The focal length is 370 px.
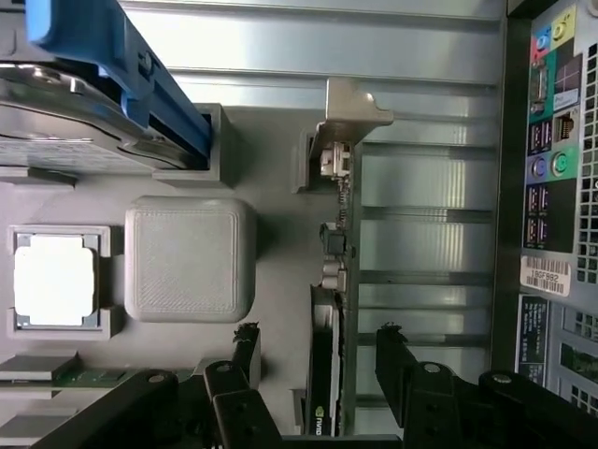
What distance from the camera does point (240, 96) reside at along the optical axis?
224 millimetres

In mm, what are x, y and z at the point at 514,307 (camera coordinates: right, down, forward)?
(128, 46, 216)

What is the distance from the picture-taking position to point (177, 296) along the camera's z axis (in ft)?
0.265

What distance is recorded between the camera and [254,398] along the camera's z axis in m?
0.087

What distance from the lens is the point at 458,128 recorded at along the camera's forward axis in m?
0.227

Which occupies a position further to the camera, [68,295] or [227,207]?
[68,295]

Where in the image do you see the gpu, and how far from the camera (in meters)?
[329, 373], 0.148 meters

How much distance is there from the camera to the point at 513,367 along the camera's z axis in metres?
0.216

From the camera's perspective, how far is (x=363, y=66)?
22.4cm

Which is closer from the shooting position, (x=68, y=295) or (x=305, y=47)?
(x=68, y=295)

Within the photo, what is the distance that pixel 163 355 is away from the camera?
0.221 m

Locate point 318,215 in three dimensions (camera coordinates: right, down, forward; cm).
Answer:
(1.2, -0.8, 22.3)

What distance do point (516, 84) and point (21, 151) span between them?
0.817 feet

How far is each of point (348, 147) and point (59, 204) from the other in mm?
177

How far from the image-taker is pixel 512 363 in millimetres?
216

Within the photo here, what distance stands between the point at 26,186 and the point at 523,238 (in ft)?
0.963

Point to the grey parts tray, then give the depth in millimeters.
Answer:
(271, 187), 221 millimeters

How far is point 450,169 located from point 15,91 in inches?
8.49

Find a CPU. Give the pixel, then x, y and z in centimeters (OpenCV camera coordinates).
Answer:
[54, 282], at (-13.5, 2.9, 20.1)
